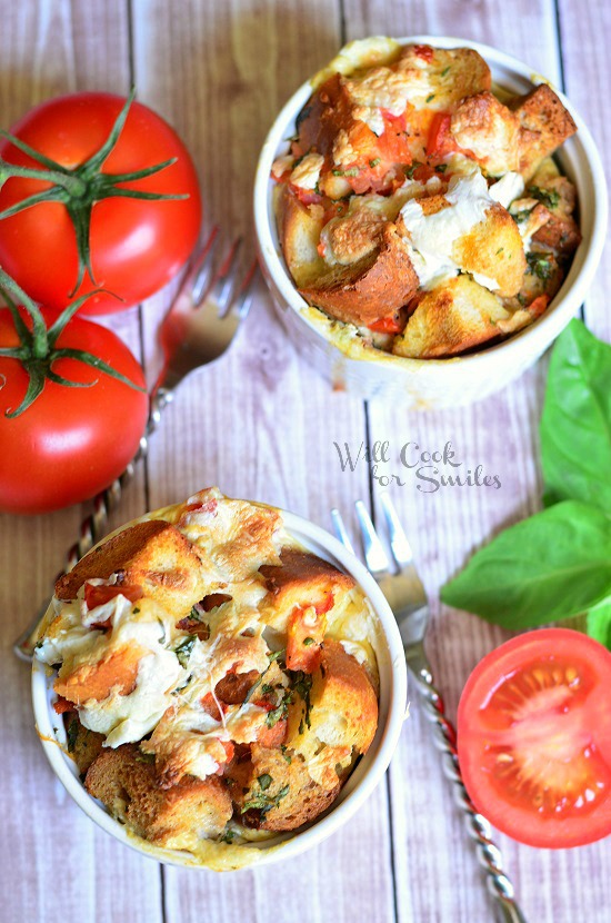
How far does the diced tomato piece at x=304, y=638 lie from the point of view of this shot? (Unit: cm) 40.2
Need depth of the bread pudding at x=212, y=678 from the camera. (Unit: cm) 39.2
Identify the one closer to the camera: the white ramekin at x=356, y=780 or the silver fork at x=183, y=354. white ramekin
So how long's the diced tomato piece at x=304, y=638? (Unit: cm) 1.6
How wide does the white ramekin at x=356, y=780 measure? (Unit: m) 0.095
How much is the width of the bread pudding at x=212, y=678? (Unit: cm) 9.3
